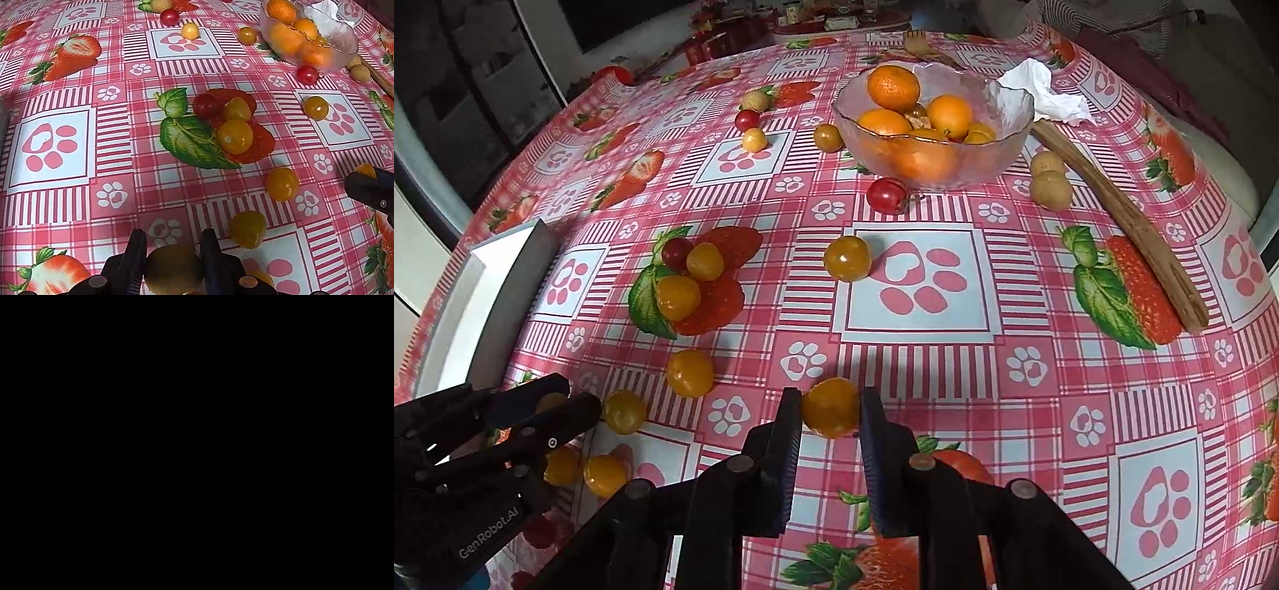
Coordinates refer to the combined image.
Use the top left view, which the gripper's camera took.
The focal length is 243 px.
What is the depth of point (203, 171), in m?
0.158
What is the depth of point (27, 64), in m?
0.221
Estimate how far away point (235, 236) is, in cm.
12.7
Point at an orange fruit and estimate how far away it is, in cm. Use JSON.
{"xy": [315, 55], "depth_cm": 18.7}
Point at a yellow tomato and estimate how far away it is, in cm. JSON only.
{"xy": [247, 229], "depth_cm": 12.3}
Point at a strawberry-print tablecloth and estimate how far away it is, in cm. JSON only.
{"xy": [116, 156], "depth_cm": 16.2}
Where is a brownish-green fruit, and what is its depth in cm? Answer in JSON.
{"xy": [173, 270], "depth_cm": 10.1}
